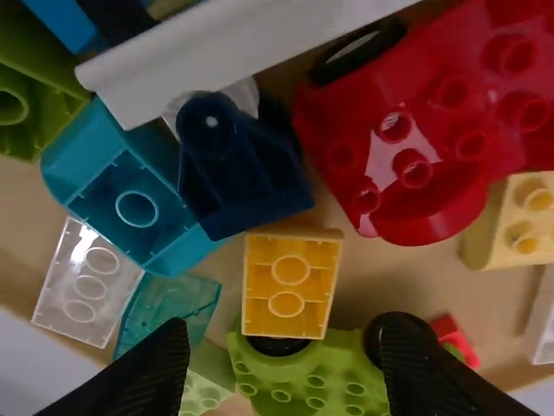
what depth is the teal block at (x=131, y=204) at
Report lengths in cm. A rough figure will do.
10 cm
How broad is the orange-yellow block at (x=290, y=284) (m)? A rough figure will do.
0.03 m
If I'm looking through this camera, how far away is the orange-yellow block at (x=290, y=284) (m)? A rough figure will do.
0.12 m
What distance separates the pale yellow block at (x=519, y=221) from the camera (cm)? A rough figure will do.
11 cm
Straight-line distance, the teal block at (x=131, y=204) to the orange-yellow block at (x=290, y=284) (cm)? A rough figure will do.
6 cm
